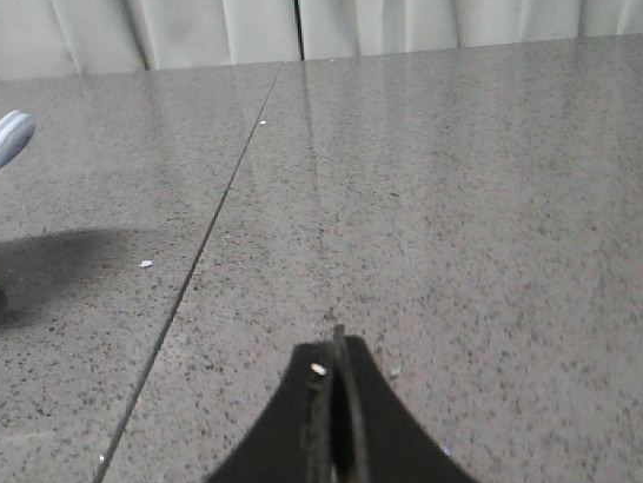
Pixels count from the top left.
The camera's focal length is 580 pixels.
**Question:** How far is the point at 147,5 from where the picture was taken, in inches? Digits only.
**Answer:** 27.6

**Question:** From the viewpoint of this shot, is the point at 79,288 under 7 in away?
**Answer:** No.

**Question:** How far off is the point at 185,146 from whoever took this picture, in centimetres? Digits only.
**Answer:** 51.3

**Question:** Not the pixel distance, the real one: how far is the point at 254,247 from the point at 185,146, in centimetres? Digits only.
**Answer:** 19.3

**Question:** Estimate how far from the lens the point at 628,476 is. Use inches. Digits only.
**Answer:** 8.3

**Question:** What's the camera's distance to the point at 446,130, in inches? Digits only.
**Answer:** 19.2

